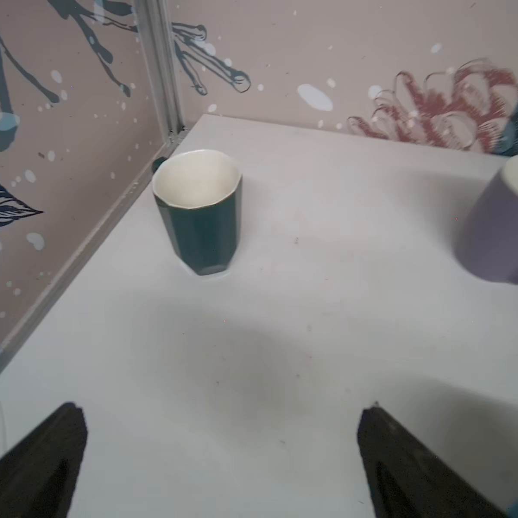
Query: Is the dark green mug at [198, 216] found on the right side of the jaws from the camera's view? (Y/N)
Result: N
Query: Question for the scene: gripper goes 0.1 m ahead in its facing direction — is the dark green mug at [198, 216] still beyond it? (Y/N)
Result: Y
